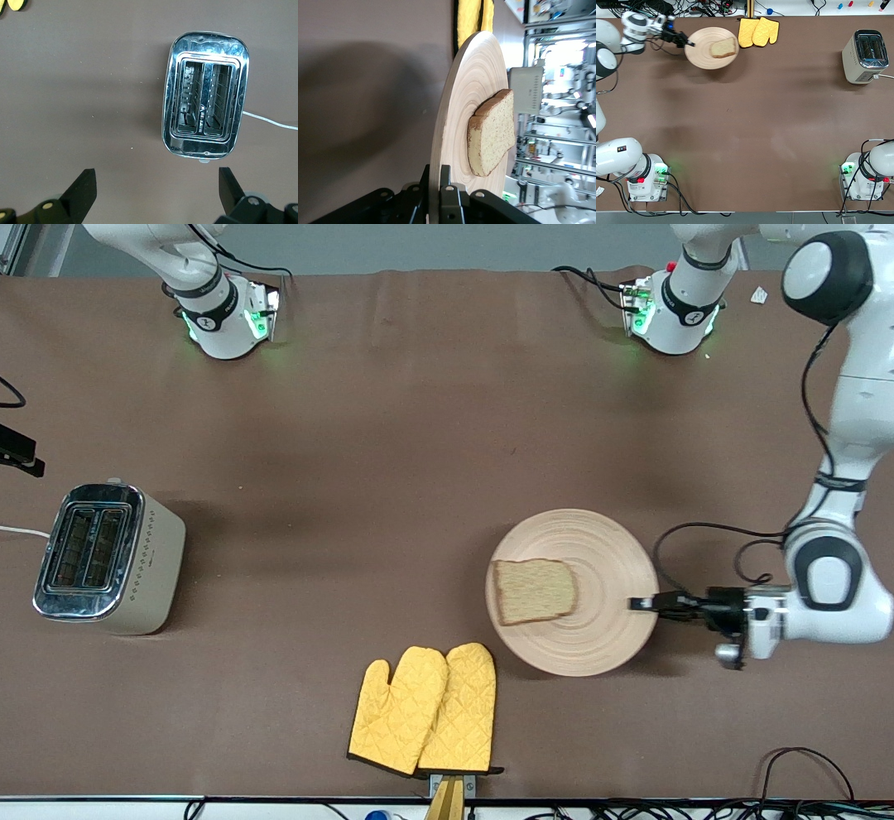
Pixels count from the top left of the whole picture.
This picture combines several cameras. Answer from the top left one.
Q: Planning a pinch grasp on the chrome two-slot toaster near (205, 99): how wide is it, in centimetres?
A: 15.5
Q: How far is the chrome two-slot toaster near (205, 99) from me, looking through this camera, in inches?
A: 15.8
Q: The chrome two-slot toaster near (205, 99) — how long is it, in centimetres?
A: 24.8
